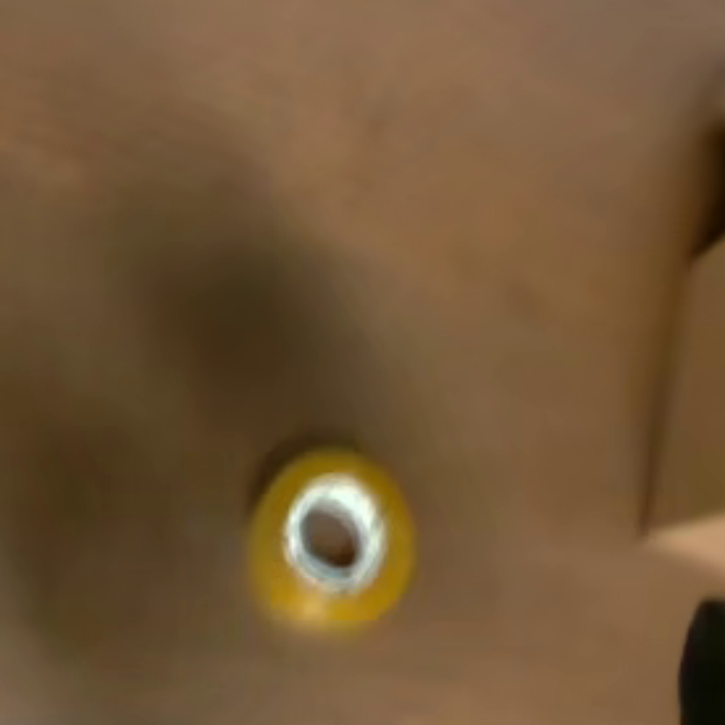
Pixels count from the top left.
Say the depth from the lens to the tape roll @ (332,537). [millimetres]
294
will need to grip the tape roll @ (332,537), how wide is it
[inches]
2.2
